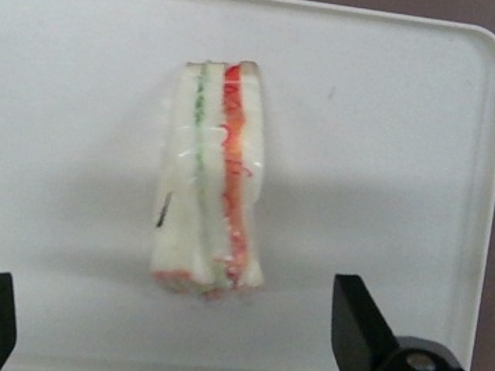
I need the width of the sandwich at pixel (212, 181).
A: 10 inches B: 2 inches C: 1 inch D: 5 inches

B

Please tell me how long the sandwich at pixel (212, 181) is.
A: 2 inches B: 3 inches C: 5 inches D: 10 inches

C

What is the depth value of the sandwich at pixel (212, 181)?
A: 12 inches B: 25 inches C: 53 inches D: 6 inches

A

